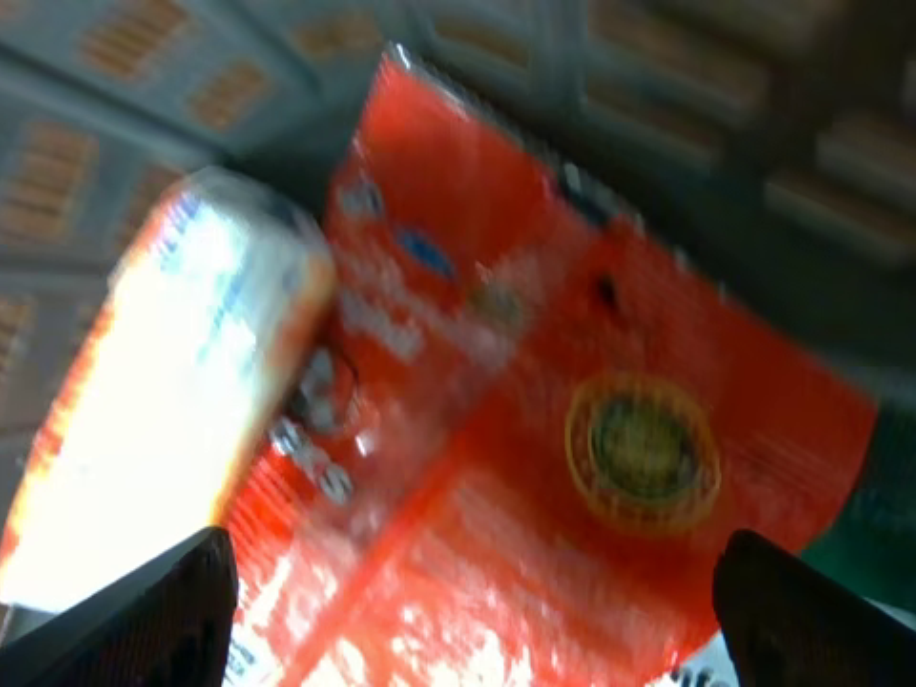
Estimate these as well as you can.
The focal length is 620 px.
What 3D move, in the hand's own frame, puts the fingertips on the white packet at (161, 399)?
left: 48 mm, up: 21 mm and forward: 13 mm
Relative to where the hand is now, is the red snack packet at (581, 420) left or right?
right
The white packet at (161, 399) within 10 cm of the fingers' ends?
yes
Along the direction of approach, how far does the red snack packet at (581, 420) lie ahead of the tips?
approximately 23 mm
